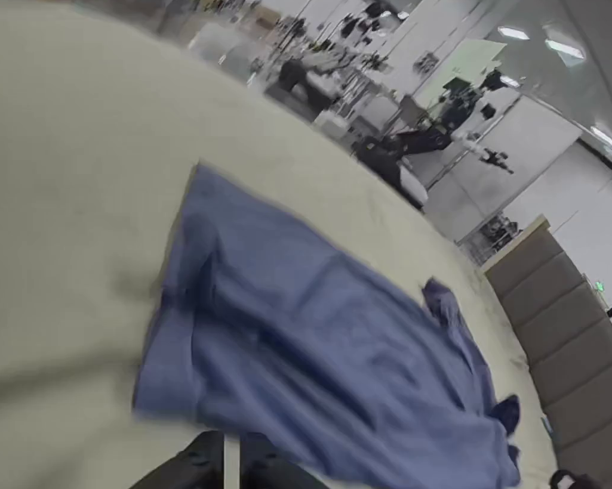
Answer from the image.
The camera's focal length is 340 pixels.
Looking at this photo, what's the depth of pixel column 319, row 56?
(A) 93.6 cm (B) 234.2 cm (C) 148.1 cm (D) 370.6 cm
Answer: D
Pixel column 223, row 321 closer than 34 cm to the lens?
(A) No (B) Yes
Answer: B
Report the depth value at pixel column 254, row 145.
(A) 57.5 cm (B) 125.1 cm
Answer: A
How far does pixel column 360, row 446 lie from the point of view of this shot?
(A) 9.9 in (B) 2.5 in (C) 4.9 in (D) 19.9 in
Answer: A
